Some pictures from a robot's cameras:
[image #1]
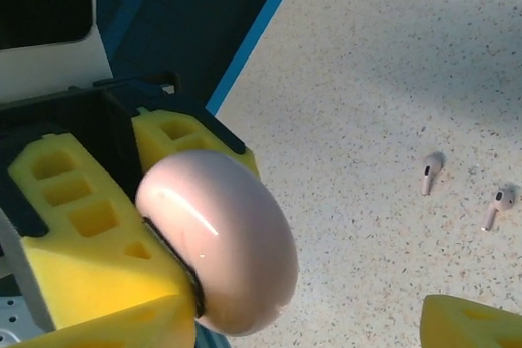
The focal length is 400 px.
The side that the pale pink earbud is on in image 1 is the right.
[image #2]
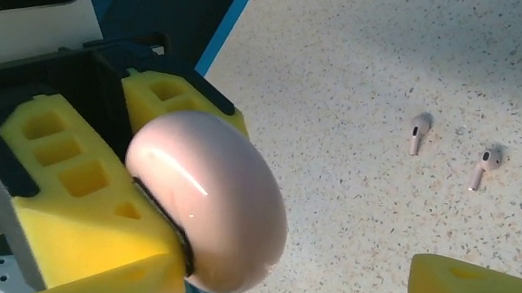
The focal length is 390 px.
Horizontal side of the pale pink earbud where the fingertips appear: left
